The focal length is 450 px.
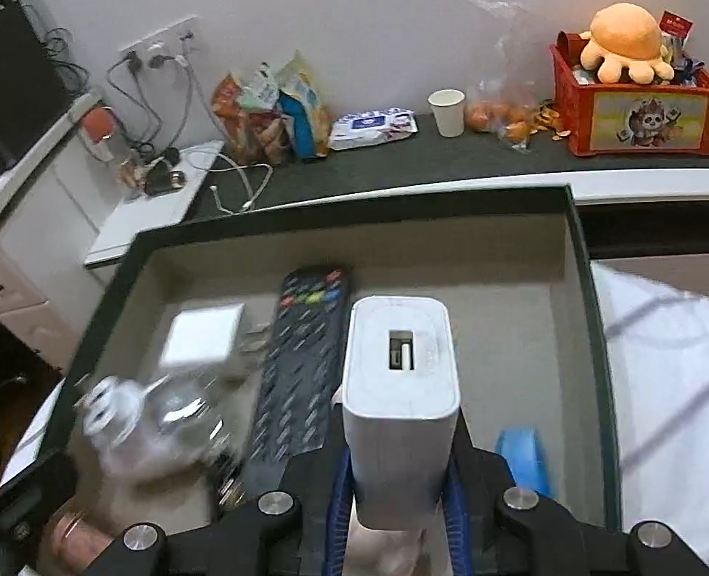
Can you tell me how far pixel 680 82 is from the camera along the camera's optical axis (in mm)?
634

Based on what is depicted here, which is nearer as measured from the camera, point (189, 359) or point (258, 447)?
point (258, 447)

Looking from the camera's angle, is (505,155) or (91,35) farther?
(91,35)

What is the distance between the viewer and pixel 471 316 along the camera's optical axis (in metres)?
0.238

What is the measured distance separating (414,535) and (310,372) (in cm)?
9.9

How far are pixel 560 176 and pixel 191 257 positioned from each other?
2.278ft

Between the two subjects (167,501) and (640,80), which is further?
(640,80)

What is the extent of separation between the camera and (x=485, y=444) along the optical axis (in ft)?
0.629

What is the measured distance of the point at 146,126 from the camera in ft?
3.559

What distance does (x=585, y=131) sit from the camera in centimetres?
73.6

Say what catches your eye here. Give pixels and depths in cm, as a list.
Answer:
- white USB charger block (402, 382): 8.4 cm
- green-rimmed pink box (593, 354): 16.2 cm

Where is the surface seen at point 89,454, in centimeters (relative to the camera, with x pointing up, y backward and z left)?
(-10.0, -23.0, 16.7)

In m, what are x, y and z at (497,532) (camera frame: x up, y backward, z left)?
(-0.043, -0.068, -0.025)

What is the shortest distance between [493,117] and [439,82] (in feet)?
0.527

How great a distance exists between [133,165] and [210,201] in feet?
0.860

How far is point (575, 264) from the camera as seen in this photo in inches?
7.72

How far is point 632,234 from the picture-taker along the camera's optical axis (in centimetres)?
75.0

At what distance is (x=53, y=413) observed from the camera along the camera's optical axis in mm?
210
